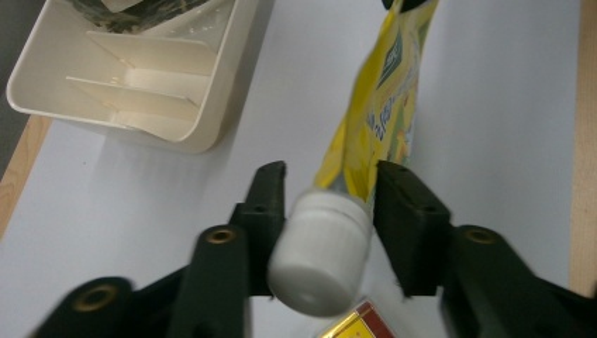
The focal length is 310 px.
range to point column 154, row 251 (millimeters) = 276
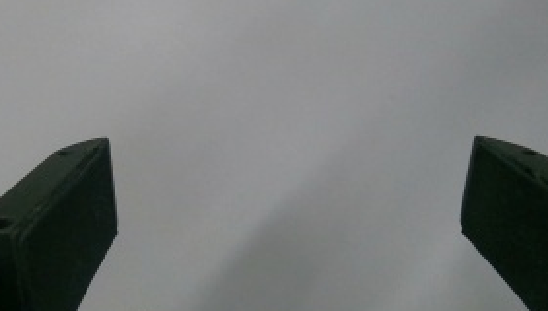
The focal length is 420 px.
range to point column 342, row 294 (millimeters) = 144
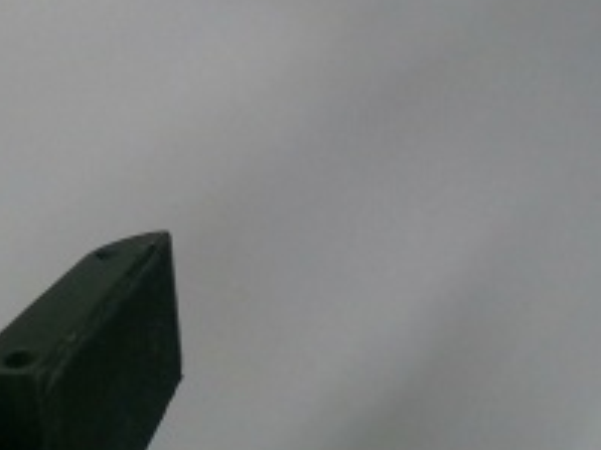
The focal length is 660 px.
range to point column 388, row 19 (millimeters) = 229
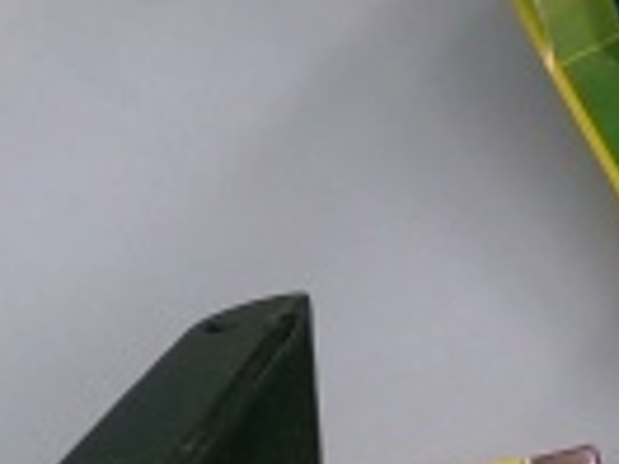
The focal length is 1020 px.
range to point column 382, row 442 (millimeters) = 186
